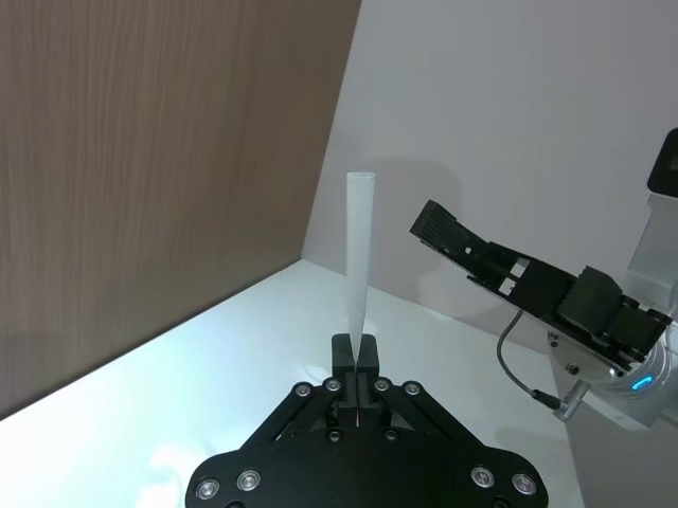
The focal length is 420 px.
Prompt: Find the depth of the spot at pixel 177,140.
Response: The distance between the lens and the spot at pixel 177,140 is 16.4 in.

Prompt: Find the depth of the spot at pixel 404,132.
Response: The distance between the lens and the spot at pixel 404,132 is 27.7 in.

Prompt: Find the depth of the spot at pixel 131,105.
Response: The distance between the lens and the spot at pixel 131,105 is 13.9 in.

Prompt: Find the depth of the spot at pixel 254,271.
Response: The distance between the lens and the spot at pixel 254,271 is 27.1 in.

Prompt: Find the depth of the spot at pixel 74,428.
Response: The distance between the lens and the spot at pixel 74,428 is 14.2 in.

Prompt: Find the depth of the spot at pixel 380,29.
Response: The distance between the lens and the spot at pixel 380,29 is 26.2 in.

